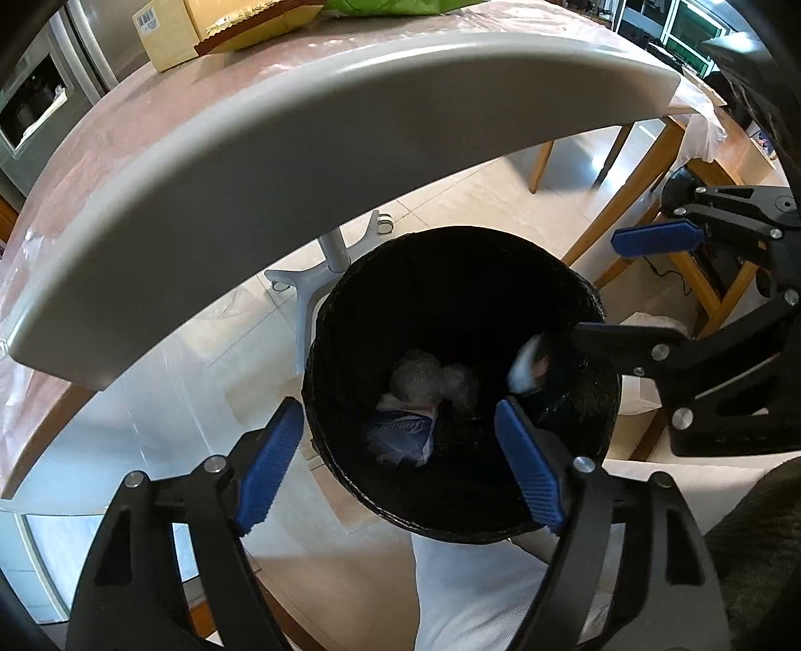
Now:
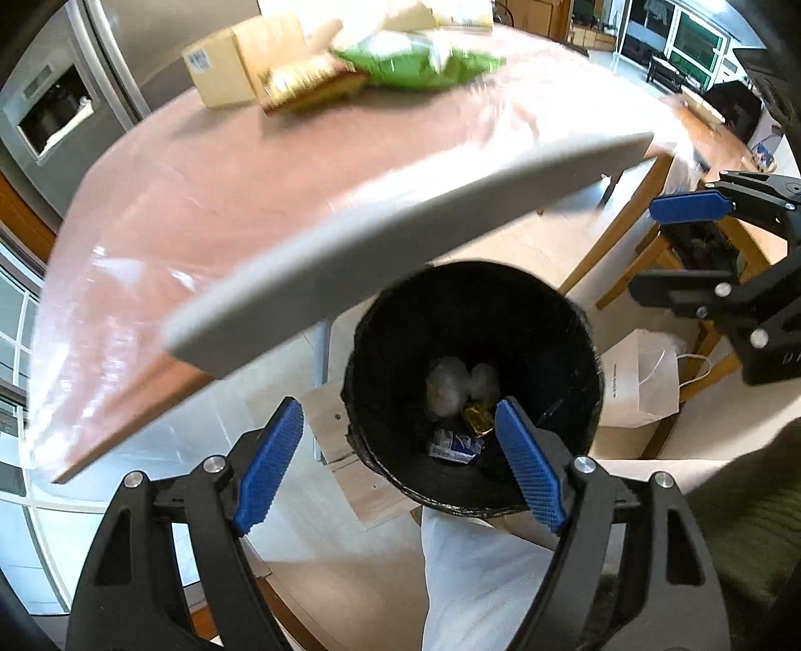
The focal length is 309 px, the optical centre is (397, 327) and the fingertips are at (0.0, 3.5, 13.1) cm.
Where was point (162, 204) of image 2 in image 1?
[86, 172]
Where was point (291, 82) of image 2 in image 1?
[232, 16]
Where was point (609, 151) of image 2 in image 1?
[628, 75]
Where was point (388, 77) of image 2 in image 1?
[351, 3]
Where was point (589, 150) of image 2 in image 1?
[608, 63]
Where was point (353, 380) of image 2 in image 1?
[314, 374]
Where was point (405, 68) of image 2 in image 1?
out of view
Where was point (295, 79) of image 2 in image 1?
[237, 13]
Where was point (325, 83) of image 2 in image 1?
[270, 10]
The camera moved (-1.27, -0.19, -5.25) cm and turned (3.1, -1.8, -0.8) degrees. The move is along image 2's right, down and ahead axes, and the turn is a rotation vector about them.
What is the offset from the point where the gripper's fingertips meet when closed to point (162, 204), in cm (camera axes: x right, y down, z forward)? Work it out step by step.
Match in image 1: (86, 172)
Lens distortion: too large to triangulate
Depth ≈ 14.0 cm
Right of the camera ≈ -14.7 cm
Down from the camera ≈ -7.7 cm
From the fingertips = (right, down, depth) - fingertips = (-14.7, -7.7, 14.0) - (0.0, 3.5, 13.1) = (-14.7, -11.2, 0.9) cm
Is that point where the fingertips would close? no
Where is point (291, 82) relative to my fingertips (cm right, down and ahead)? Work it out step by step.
Match in image 1: (232, 16)
Lens distortion: too large to triangulate
Depth ≈ 14.2 cm
Right of the camera ≈ -6.8 cm
Down from the camera ≈ -15.7 cm
From the fingertips = (right, down, depth) - fingertips = (-6.8, -15.7, 14.2) - (0.0, 3.5, 13.1) = (-6.8, -19.2, 1.1) cm
Is that point where the fingertips would close? no
